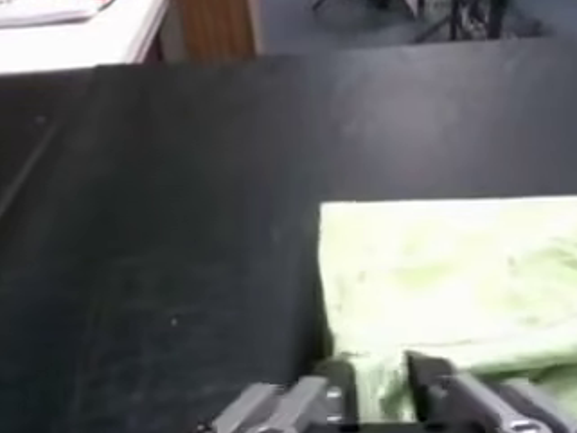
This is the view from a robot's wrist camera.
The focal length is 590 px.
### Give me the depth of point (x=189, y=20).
115.7 cm

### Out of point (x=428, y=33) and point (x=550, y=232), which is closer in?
Point (x=550, y=232)

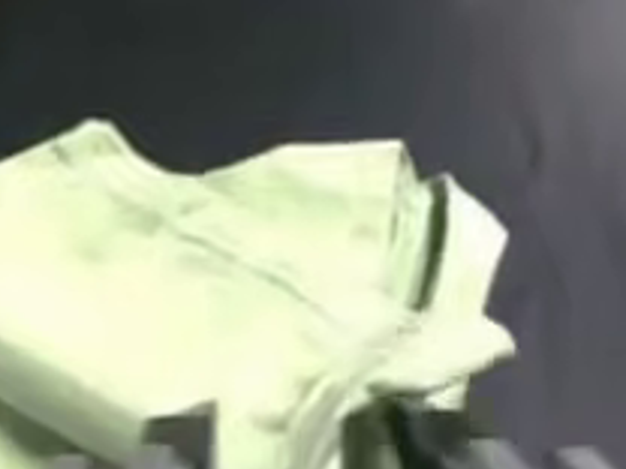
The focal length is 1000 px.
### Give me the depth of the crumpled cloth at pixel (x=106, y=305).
27.3 cm

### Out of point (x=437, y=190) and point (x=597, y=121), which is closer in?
Point (x=437, y=190)

